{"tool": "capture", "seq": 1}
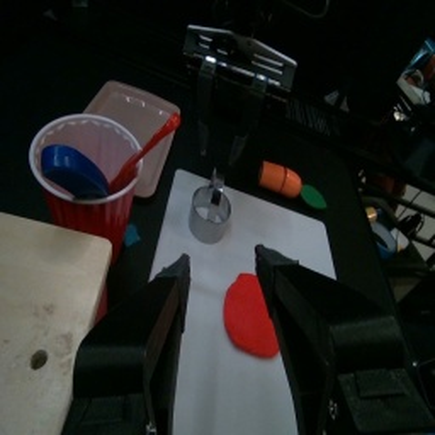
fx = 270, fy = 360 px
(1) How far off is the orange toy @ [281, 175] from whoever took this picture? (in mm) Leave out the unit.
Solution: 444
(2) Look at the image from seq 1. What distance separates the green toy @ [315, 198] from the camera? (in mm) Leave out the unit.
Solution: 479
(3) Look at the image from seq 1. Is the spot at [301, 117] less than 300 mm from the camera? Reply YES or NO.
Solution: NO
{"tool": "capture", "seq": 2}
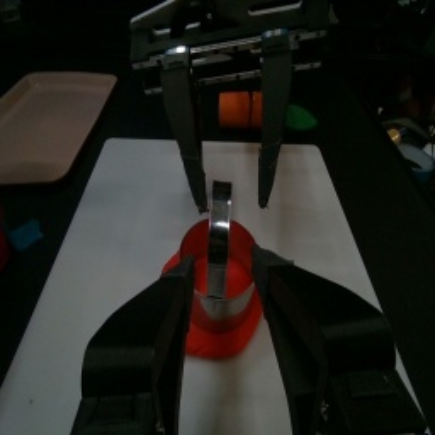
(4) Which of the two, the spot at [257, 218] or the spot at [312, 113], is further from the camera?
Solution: spot at [312, 113]
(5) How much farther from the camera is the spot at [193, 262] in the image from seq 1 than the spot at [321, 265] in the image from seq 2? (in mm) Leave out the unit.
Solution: 116
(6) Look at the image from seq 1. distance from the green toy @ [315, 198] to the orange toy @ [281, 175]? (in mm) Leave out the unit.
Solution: 82
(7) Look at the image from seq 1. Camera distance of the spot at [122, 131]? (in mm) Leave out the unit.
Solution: 267
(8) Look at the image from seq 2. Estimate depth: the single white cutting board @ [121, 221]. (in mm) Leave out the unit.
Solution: 251
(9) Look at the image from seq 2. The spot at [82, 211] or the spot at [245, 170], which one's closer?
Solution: spot at [82, 211]
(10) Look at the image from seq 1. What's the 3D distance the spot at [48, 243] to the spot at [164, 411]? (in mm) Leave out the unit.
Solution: 138
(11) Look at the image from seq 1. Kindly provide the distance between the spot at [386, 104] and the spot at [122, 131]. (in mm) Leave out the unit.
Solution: 753
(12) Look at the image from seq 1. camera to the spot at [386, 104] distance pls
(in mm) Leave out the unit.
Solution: 732
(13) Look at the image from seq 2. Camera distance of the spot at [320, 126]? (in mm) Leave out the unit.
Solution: 364
